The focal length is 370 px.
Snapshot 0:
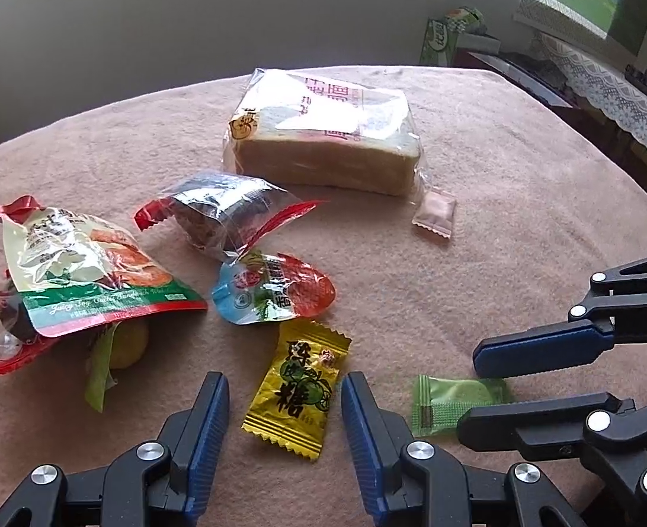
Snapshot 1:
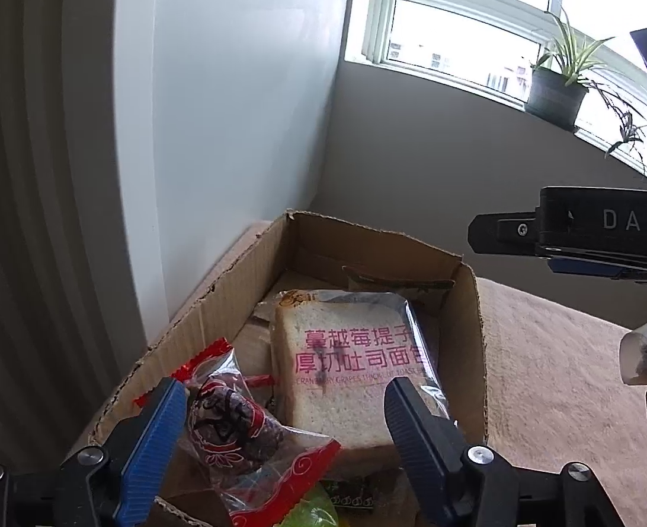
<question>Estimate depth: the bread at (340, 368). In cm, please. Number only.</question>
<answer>18.8</answer>
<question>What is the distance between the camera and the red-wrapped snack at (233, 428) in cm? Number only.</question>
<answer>12.8</answer>
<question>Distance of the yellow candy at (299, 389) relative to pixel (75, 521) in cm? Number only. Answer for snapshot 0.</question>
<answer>8.1</answer>
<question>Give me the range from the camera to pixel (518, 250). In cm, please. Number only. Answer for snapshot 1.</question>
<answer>14.2</answer>
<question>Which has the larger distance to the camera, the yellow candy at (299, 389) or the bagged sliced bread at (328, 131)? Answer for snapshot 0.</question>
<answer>bagged sliced bread</answer>
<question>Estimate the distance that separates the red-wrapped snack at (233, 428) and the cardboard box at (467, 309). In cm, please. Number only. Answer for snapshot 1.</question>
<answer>19.7</answer>
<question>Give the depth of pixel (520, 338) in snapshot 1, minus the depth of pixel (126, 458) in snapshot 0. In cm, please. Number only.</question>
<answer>25.3</answer>
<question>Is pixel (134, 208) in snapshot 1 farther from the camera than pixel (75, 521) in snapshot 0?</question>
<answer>Yes</answer>
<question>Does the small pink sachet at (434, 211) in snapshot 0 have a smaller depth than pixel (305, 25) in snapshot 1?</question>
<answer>Yes</answer>
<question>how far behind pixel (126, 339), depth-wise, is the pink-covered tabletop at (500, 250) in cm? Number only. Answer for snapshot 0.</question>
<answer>8.0</answer>
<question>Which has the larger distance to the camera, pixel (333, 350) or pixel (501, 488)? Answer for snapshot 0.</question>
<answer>pixel (333, 350)</answer>
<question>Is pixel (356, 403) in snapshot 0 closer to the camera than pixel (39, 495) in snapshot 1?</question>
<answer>No</answer>
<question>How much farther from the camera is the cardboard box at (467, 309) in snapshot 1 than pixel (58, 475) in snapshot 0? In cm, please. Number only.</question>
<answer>20.4</answer>
